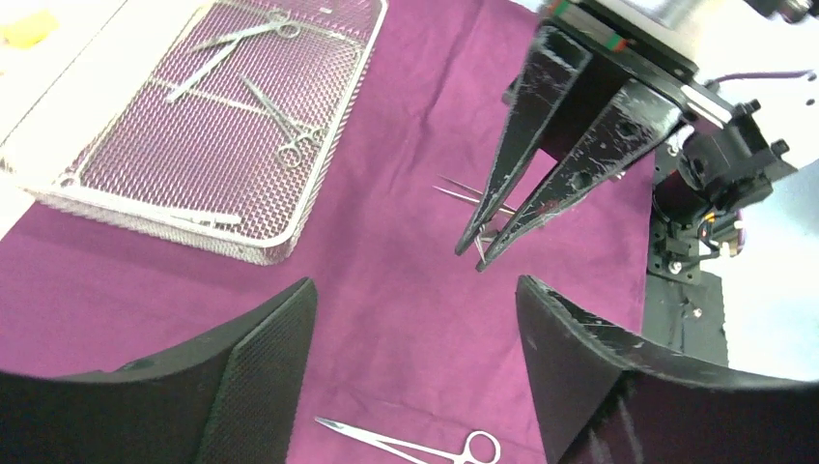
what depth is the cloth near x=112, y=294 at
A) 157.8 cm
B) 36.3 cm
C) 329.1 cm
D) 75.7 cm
B
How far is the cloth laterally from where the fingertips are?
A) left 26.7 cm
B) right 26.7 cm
A
